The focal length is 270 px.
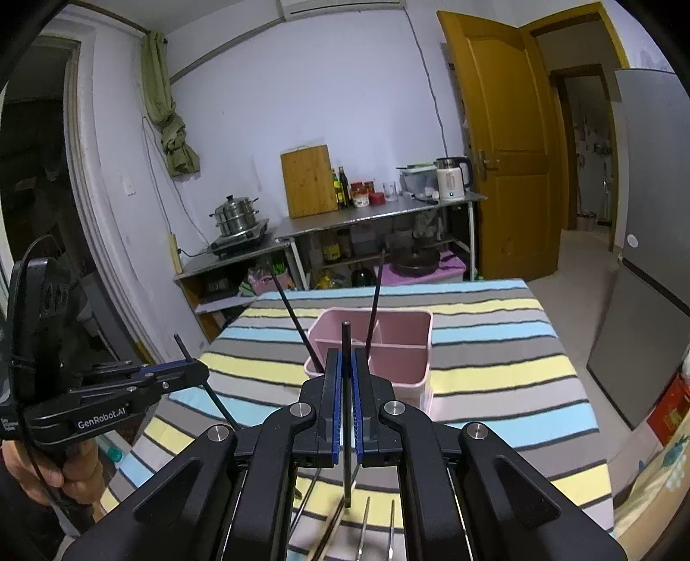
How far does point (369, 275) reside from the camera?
1802mm

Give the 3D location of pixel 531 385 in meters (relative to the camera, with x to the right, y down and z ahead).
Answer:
(0.274, 0.139, 0.296)

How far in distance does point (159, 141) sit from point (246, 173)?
0.681 metres

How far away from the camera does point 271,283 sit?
1403mm

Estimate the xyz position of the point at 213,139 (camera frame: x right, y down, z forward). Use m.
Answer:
(-0.872, -1.012, 1.423)

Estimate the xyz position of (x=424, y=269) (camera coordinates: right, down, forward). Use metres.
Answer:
(0.461, -0.113, 1.452)

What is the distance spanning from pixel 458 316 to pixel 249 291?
48.26 inches

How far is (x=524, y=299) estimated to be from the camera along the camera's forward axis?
49.0 cm

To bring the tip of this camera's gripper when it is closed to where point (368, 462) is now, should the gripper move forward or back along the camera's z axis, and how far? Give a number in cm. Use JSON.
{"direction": "back", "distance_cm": 6.3}

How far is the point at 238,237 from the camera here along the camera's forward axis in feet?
4.409

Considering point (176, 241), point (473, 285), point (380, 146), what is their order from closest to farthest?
point (473, 285) < point (176, 241) < point (380, 146)

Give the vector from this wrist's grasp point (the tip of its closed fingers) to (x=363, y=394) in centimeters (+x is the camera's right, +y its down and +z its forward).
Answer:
(0.6, 0.0, -4.2)

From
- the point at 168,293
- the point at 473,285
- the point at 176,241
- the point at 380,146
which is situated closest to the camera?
the point at 473,285

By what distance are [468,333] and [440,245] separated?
1330mm

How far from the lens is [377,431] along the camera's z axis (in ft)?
0.234

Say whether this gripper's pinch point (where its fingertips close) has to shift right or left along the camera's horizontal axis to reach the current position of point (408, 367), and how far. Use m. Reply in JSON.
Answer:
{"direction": "right", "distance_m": 0.075}

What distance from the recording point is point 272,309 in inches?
27.48

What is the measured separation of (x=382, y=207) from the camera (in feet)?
4.729

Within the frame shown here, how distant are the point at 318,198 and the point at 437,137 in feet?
3.027

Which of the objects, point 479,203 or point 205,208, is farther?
point 205,208

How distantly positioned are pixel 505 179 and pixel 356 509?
1746 mm

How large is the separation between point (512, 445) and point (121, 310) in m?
1.625

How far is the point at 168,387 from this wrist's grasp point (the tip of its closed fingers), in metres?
0.123

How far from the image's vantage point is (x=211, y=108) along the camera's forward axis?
1.319 m

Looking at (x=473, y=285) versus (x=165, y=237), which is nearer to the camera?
(x=473, y=285)

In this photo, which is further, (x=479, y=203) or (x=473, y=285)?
(x=479, y=203)

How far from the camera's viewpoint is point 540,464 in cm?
19.5
